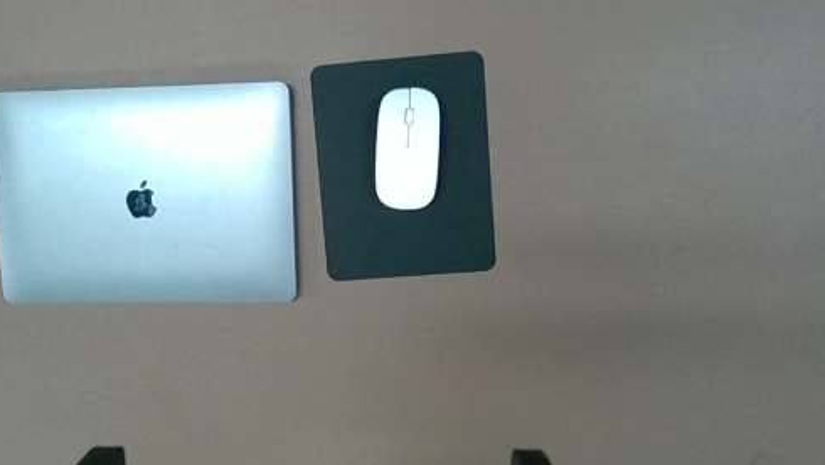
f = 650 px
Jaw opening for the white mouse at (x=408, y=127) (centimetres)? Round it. 6 cm
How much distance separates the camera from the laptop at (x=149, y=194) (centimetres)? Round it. 64 cm
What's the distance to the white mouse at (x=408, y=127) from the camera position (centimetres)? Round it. 61 cm
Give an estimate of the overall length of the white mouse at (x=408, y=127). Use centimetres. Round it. 11 cm
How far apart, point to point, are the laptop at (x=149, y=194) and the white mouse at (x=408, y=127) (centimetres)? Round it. 26 cm
